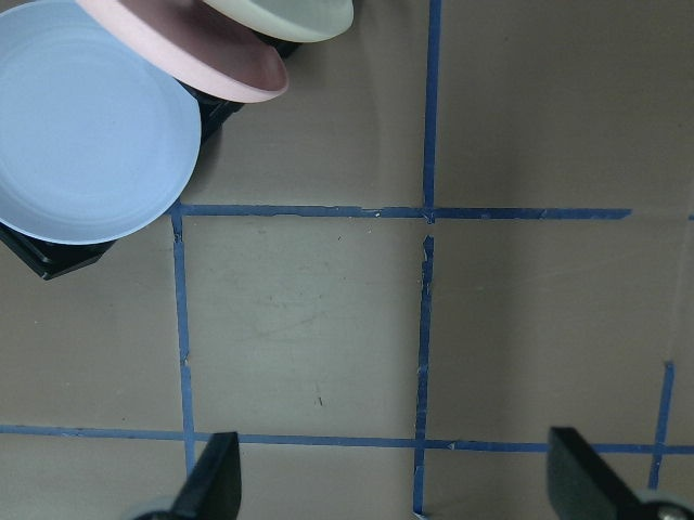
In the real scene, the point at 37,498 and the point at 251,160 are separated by 448 mm, point to point.
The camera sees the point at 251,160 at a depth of 467 mm.
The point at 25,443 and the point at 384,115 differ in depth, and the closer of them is the point at 384,115.
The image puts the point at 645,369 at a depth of 518 mm.
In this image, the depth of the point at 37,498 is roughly 552 mm.
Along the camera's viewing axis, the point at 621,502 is 109 mm out.
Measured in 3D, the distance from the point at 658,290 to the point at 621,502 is 460 mm.
